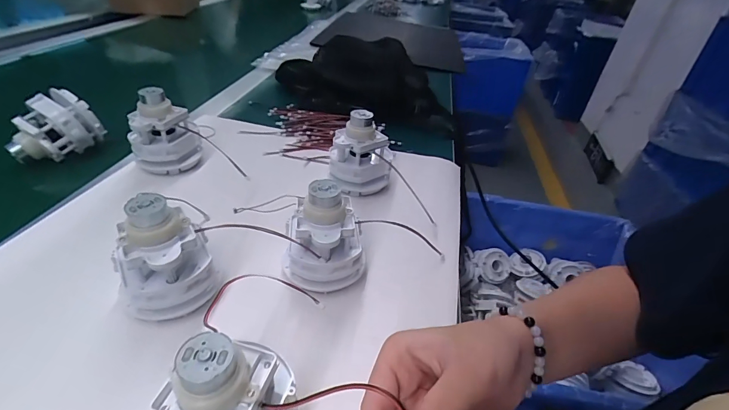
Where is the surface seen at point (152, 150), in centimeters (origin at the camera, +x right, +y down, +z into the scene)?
(-22.3, -5.7, 38.8)

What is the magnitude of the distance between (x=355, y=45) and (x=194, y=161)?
1.042ft

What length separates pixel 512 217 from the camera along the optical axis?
76.1 centimetres

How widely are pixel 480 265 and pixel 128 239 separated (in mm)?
658

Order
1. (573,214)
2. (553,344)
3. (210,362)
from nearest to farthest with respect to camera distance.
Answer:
(210,362), (553,344), (573,214)

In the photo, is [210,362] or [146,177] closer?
[210,362]

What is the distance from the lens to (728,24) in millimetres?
1596

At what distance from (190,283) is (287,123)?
320mm

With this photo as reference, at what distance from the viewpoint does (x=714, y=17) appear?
1846 mm

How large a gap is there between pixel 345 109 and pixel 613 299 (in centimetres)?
43.6

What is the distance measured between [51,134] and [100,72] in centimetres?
96.0

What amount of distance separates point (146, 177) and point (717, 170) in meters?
1.713

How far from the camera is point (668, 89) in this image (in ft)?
7.326

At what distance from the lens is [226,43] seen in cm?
226.4

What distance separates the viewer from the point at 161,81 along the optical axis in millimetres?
1190

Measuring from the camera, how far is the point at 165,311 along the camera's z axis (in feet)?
0.837

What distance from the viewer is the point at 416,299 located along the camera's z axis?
1.070ft

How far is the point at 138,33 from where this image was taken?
101.8 cm

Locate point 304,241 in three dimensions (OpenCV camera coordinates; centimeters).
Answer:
(-4.5, 2.7, 27.6)

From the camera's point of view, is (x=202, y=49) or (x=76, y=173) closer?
(x=76, y=173)

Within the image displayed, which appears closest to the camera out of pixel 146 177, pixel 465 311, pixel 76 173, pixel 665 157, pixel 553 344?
pixel 553 344

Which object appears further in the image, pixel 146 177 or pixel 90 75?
pixel 90 75

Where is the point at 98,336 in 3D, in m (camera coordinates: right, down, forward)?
(-0.193, 0.095, 0.269)
